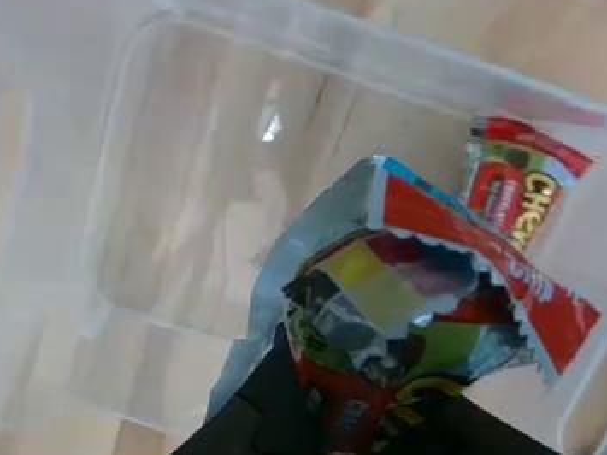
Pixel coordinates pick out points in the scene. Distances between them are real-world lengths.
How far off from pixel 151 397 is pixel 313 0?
0.572 ft

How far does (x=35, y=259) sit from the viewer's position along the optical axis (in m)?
0.23

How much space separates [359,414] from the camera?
72mm

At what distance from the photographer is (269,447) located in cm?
5.9

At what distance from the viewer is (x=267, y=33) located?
20.2 cm

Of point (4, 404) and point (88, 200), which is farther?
point (4, 404)

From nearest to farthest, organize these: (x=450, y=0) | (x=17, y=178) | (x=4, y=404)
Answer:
(x=450, y=0) → (x=17, y=178) → (x=4, y=404)

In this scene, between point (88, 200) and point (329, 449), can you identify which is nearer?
point (329, 449)

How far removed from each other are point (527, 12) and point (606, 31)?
28 mm

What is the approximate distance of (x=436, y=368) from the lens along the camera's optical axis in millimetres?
70

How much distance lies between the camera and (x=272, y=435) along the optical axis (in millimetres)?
62

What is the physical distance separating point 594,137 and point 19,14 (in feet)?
0.70

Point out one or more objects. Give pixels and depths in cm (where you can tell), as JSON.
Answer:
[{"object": "red-wrapped bar", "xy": [527, 165], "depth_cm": 18.4}, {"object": "clear tub", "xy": [86, 209]}]

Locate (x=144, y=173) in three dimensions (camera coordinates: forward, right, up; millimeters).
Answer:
(216, -62, 21)

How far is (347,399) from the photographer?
7.1 centimetres

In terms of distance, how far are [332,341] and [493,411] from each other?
191 millimetres

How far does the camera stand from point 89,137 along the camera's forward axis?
0.21 m

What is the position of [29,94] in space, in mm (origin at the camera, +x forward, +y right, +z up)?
(211, -105, 50)
